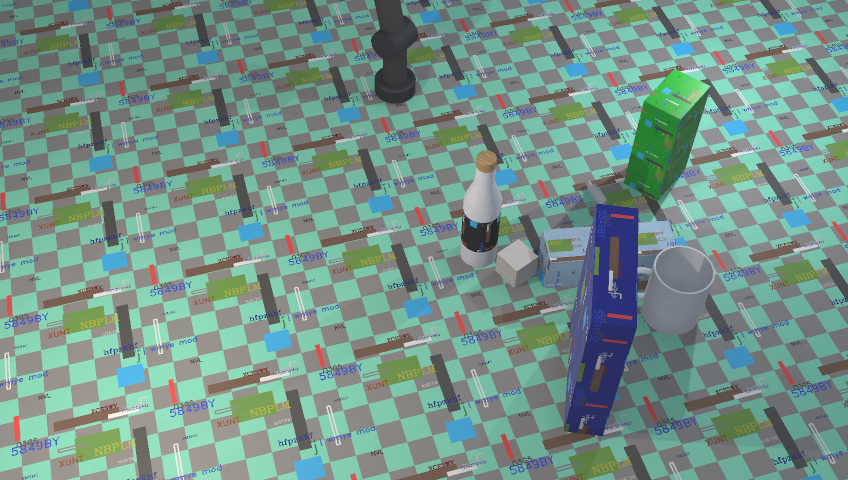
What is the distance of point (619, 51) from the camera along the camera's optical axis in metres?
2.041

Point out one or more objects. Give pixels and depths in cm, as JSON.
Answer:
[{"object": "cube", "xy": [516, 263], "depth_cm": 165.4}, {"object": "plug", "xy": [595, 193], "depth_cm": 178.9}]

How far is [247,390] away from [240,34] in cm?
81.1

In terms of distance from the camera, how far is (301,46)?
2.037m

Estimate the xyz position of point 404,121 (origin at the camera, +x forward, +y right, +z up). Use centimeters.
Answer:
(191.3, -3.6, 21.8)

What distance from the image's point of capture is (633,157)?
1.768 m

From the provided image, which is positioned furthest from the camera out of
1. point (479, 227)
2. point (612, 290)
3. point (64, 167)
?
point (64, 167)

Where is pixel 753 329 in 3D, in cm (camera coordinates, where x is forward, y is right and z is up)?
(163.8, 51.9, -14.1)

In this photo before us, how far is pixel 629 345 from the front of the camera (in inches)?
52.20

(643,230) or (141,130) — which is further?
(141,130)

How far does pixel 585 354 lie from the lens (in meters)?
1.356

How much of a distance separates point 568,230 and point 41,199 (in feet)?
2.942

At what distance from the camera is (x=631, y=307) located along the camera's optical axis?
4.304ft

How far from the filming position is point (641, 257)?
5.389 feet

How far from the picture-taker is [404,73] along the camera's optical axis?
191.0 centimetres

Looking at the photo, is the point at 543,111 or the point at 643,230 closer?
the point at 643,230

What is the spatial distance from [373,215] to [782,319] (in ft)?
2.254

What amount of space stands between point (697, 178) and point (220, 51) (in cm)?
93.5
